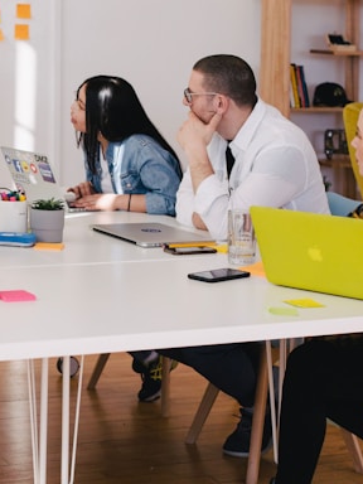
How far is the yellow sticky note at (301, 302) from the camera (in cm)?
216.6
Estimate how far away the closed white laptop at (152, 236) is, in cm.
307.8
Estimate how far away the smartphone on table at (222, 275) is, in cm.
242.2
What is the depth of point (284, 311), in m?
2.082
